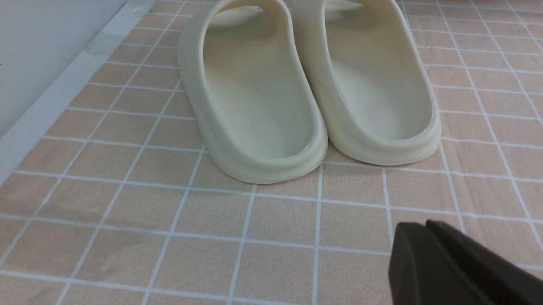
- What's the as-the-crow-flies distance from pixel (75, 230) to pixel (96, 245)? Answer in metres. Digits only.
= 0.023
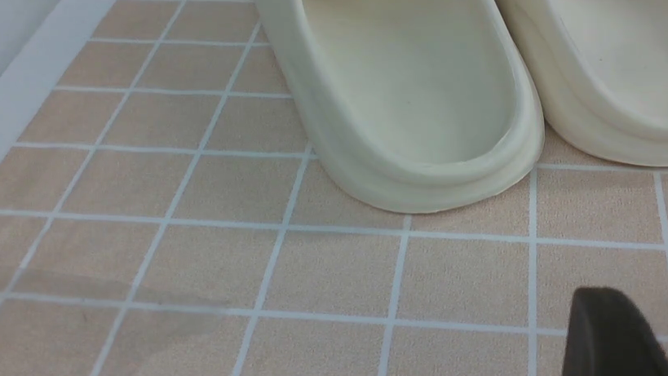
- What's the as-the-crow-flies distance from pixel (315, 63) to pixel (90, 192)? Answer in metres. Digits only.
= 0.121
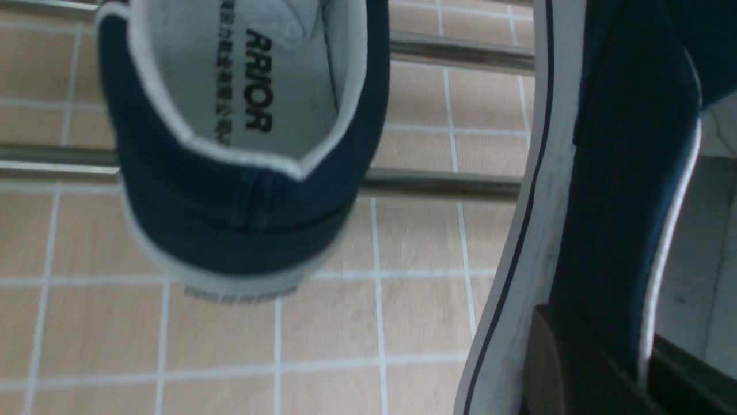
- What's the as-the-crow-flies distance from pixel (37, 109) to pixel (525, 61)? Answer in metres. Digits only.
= 0.273
